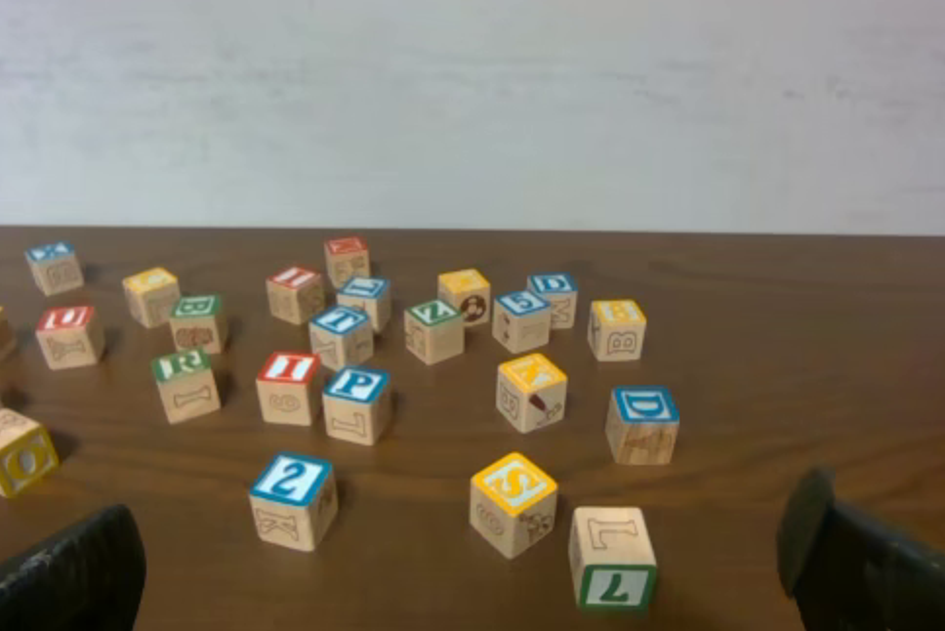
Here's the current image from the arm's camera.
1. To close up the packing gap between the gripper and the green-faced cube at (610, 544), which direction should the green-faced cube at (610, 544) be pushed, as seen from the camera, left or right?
left
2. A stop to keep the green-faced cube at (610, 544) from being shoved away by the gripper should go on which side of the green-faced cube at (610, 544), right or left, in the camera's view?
right
